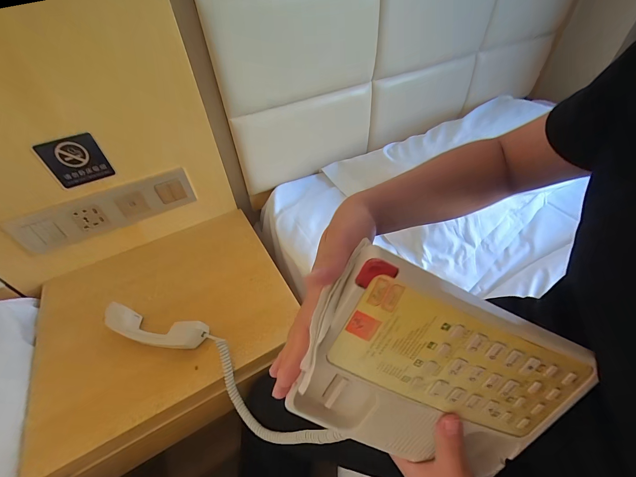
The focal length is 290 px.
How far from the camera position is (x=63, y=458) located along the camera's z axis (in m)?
0.446

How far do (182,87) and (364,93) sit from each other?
18.75 inches

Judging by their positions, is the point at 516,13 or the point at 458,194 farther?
the point at 516,13

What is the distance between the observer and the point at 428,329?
219 mm

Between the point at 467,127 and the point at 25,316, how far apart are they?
46.22 inches

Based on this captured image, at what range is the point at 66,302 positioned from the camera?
0.629 m

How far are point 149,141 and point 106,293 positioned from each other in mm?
358

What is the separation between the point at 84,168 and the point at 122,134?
125 millimetres

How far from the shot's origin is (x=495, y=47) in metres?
0.918

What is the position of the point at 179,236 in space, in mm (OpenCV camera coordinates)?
(-361, -5, 761)

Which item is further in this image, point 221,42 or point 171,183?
point 171,183

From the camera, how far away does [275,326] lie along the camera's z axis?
1.883ft

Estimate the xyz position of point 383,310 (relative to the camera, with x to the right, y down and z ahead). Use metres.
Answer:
(0.049, 0.054, 0.217)

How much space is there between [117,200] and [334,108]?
0.586 meters

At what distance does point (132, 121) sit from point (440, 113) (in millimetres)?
966

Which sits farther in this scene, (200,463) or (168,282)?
(200,463)

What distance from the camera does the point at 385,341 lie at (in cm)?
22.5

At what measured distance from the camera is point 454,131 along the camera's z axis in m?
0.821

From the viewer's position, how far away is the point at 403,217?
13.30 inches

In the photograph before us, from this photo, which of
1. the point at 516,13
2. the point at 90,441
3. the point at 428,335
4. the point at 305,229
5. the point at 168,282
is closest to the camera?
the point at 428,335

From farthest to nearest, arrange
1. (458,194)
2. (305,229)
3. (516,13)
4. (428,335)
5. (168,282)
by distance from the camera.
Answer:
1. (516,13)
2. (305,229)
3. (168,282)
4. (458,194)
5. (428,335)

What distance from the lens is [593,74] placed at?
3.750 ft

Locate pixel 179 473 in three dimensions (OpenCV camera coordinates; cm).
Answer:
(-35.0, 59.7, 73.8)
